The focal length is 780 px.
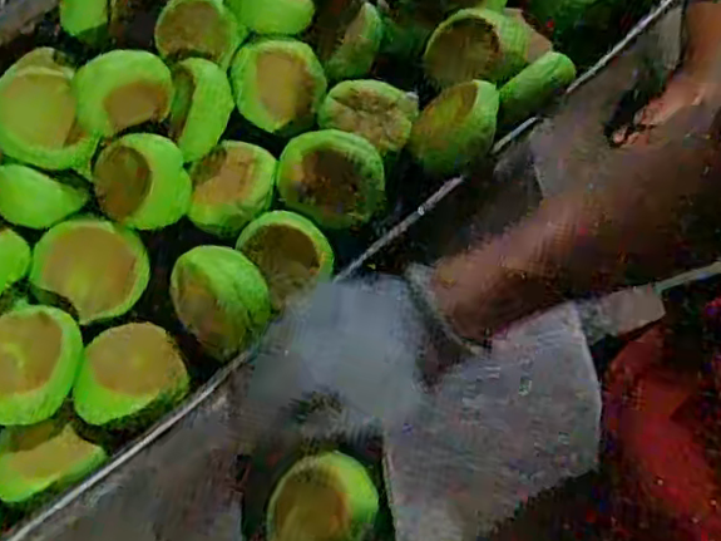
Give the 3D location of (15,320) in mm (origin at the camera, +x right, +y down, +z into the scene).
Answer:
(-237, 31, 541)

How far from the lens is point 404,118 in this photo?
617 millimetres

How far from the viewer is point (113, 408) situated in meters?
0.55

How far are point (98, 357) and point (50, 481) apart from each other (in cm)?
8.5

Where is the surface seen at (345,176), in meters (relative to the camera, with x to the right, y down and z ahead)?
(-0.011, -0.073, 0.584)

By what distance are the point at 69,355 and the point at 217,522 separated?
154mm

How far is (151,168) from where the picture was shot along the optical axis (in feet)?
1.92

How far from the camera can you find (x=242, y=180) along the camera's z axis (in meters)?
0.60

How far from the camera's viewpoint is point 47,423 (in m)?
0.54

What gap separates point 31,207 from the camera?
58.1 cm

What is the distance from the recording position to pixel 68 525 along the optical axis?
0.55 metres

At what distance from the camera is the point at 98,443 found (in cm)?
53.8

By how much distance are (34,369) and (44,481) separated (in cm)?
7.3

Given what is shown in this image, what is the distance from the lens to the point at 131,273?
0.59 meters

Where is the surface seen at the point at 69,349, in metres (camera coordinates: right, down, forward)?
(-0.203, 0.052, 0.554)

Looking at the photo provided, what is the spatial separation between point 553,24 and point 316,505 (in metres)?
0.43

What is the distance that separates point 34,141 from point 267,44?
194mm

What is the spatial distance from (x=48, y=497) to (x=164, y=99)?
0.934ft
